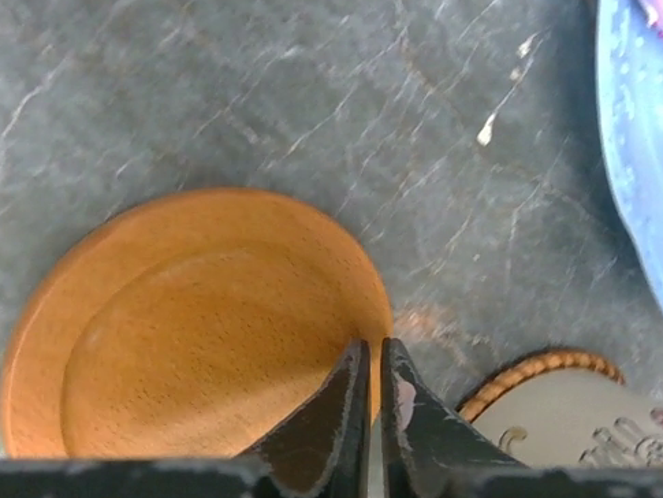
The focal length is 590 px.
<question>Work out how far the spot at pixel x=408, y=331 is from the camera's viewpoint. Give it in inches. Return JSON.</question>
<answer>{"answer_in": 6.5}</answer>
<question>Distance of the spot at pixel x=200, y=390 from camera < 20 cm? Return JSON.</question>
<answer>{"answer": true}</answer>
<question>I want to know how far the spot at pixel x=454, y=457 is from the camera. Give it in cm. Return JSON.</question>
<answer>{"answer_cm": 7.7}</answer>
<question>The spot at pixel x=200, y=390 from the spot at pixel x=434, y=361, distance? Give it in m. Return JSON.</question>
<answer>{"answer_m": 0.072}</answer>
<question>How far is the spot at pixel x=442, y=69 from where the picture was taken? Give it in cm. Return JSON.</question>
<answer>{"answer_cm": 14.8}</answer>
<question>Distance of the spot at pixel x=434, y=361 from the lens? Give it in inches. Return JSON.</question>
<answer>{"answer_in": 6.8}</answer>
